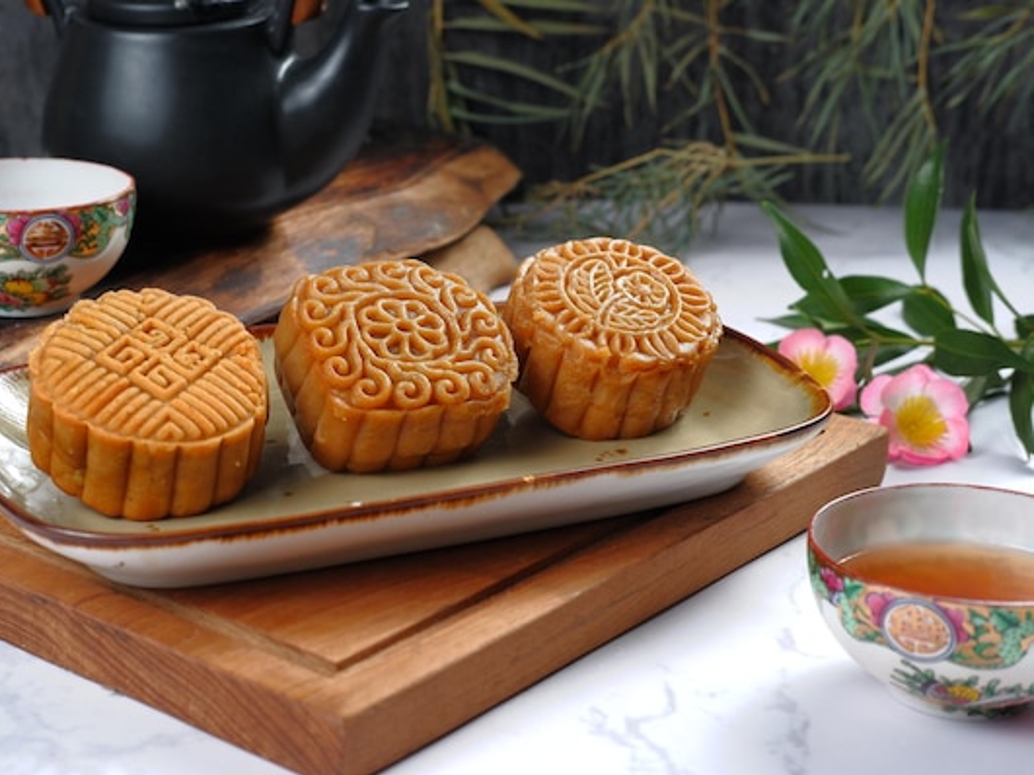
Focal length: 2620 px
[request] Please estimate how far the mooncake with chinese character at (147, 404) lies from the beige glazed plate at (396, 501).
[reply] 7.6 centimetres
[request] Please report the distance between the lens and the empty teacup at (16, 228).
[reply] 89.1 centimetres
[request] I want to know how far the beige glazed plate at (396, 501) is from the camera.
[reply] 73.0 centimetres
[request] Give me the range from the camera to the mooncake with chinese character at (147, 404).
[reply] 73.8 centimetres
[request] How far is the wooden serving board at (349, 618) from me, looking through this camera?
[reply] 72.3 centimetres
